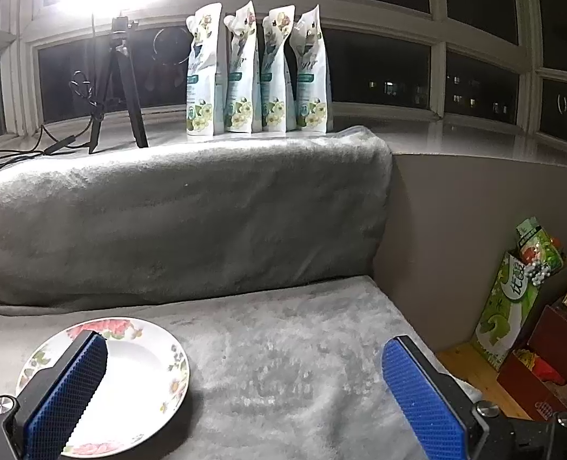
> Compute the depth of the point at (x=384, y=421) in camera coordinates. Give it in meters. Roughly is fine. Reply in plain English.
In camera coordinates, the point at (x=384, y=421) has a depth of 0.25 m.
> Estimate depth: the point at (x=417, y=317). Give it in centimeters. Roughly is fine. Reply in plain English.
The point at (x=417, y=317) appears at a camera distance of 59 cm.
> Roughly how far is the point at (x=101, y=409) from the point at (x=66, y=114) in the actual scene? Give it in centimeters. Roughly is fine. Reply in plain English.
The distance of the point at (x=101, y=409) from the point at (x=66, y=114) is about 110 cm.
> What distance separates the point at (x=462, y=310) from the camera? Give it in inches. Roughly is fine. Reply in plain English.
The depth of the point at (x=462, y=310) is 25 in.
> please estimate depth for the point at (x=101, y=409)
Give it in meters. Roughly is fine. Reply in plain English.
The camera is separated from the point at (x=101, y=409) by 0.24 m.
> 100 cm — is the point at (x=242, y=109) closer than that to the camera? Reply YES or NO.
YES
